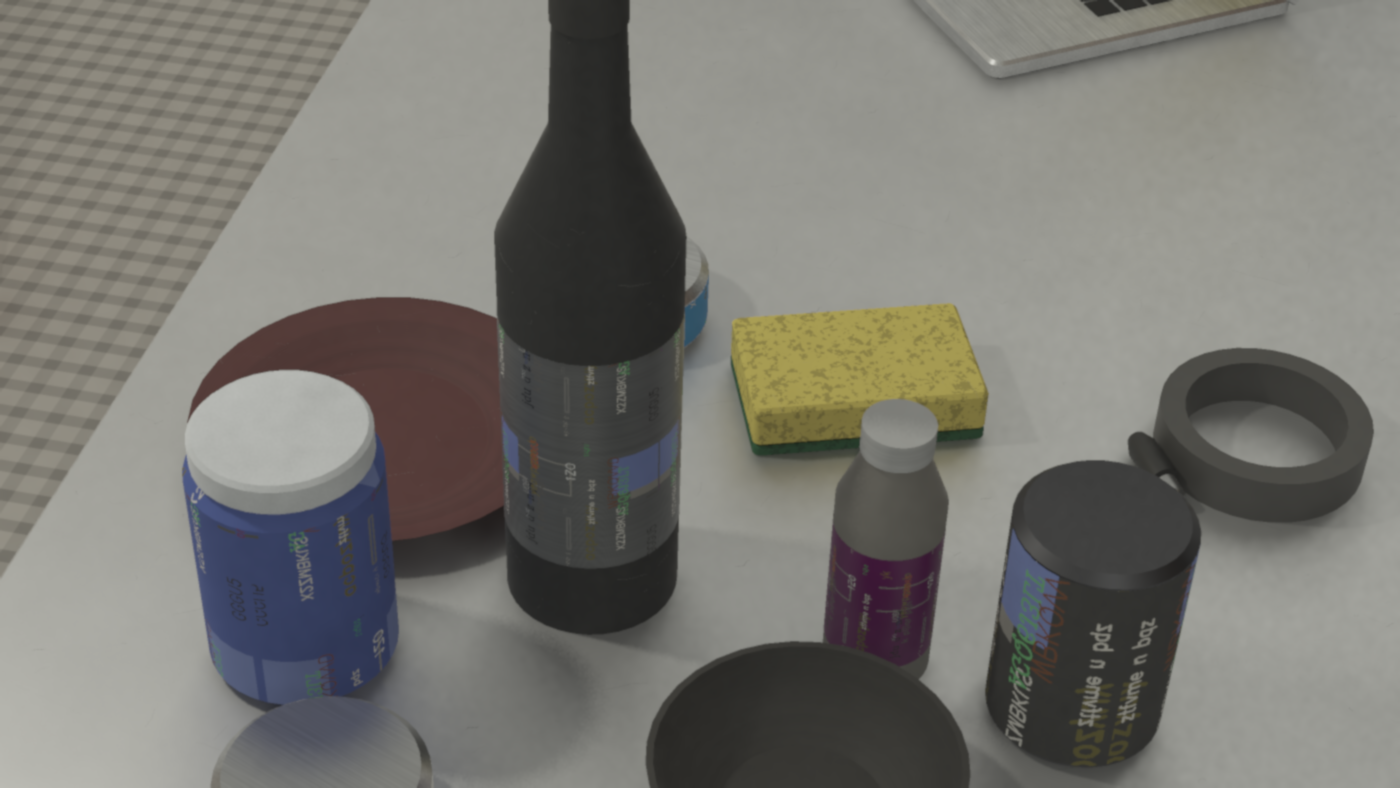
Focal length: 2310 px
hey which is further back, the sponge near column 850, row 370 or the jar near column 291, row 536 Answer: the sponge
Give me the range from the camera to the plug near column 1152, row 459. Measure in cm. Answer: 107.8 centimeters
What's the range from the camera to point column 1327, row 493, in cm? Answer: 106.2 centimeters
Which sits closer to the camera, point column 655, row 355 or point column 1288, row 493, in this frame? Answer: point column 655, row 355
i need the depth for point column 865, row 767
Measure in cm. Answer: 94.1 centimeters
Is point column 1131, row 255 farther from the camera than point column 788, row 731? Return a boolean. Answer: true
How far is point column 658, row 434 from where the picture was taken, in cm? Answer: 94.4 centimeters
